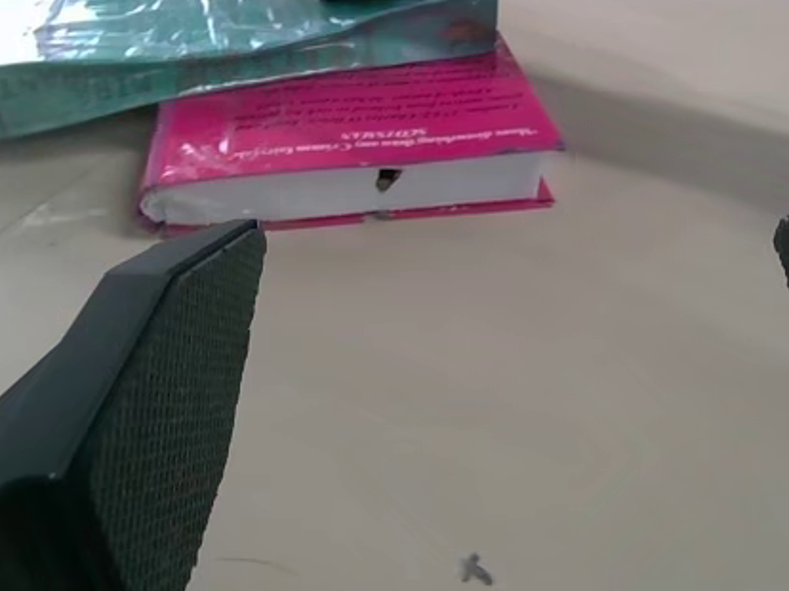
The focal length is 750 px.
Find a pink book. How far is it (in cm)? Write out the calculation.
Location: (450, 136)
Edge pixels: (149, 157), (549, 121)
Size in the image = sqrt((549 - 149)^2 + (157 - 121)^2) = 402 px
True size: about 15.5 cm
Depth = focal length * true size / size in the image = 750 * 15.5 / 402 = 28.9 cm
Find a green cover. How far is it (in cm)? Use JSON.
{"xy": [65, 20], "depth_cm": 30.5}
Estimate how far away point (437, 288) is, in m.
0.26
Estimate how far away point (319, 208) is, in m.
0.28
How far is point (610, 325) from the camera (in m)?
0.25
